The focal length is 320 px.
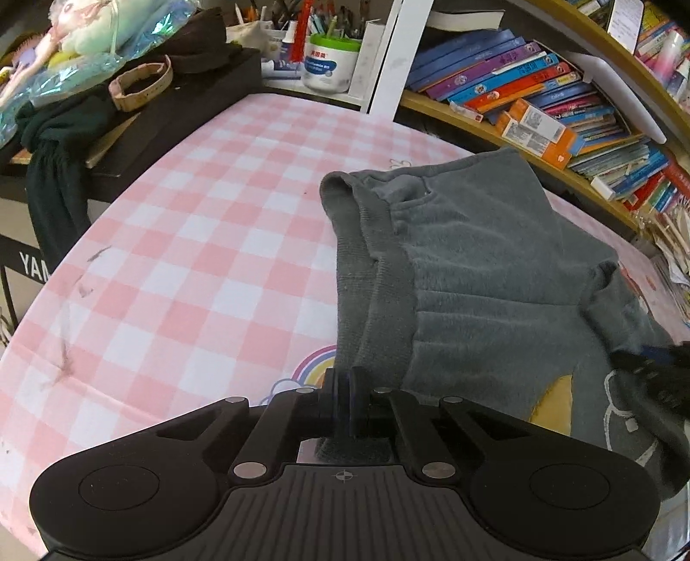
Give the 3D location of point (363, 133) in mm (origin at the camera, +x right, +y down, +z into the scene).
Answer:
(24, -222, 394)

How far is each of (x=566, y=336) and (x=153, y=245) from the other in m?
0.322

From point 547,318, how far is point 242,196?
268 mm

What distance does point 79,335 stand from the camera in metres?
0.148

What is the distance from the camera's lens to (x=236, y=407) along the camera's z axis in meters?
0.086

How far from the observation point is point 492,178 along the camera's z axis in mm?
292

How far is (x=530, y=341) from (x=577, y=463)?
0.539 ft

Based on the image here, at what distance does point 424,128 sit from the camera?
51.2cm

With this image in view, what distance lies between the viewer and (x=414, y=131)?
0.444 metres

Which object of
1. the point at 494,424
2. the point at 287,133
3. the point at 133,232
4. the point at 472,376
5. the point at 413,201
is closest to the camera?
the point at 494,424

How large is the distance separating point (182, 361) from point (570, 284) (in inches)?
11.99

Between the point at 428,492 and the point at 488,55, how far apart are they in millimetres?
614

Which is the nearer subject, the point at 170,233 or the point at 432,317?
the point at 432,317

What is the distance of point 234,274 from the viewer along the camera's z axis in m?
0.205

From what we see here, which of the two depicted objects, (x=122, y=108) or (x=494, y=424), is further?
(x=122, y=108)

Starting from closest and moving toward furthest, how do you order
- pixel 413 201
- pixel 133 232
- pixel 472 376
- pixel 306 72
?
1. pixel 472 376
2. pixel 133 232
3. pixel 413 201
4. pixel 306 72

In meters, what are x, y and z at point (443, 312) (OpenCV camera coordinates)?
(0.061, 0.008, 0.194)

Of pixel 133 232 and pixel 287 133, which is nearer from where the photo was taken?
pixel 133 232

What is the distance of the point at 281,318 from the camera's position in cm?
19.4

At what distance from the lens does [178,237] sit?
21.2 centimetres

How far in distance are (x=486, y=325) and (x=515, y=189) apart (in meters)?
0.181

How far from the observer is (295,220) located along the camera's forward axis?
25.1cm

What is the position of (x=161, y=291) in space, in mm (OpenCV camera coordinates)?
(-117, -5, 183)
